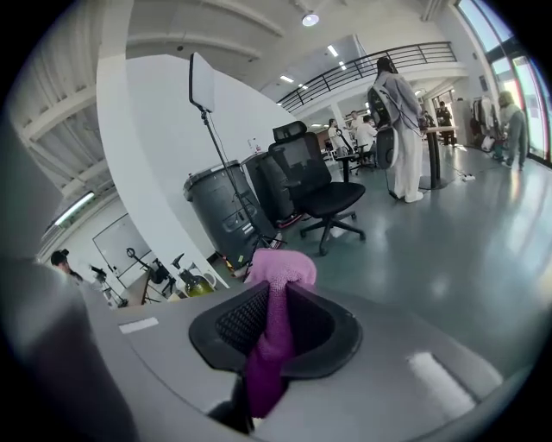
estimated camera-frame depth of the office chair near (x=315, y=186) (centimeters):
119.3
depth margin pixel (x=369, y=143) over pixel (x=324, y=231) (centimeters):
107.9
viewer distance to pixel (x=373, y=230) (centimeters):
106.4
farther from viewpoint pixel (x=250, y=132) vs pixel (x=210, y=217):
pixel (x=250, y=132)
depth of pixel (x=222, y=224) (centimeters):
107.8
